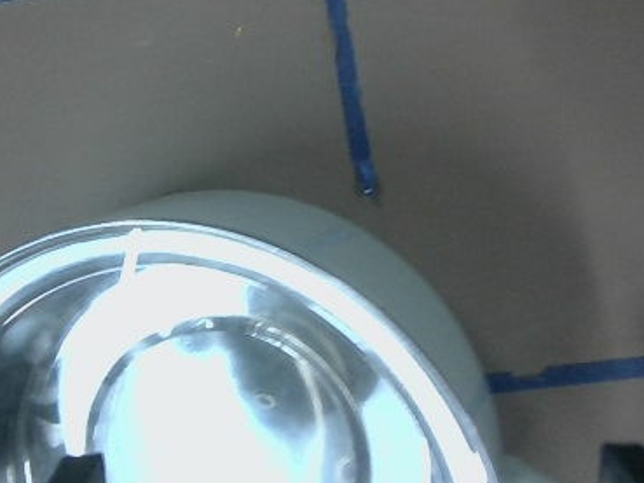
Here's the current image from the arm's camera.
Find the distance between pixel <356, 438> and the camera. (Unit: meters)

0.375 m

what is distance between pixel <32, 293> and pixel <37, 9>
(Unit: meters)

0.190 m

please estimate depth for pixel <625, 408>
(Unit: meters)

0.394 m

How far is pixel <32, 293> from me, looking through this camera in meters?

0.300 m

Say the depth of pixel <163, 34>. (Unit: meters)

0.409 m

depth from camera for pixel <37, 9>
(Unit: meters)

0.417 m

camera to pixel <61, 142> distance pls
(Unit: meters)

0.422 m

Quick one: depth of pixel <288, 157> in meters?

0.406 m

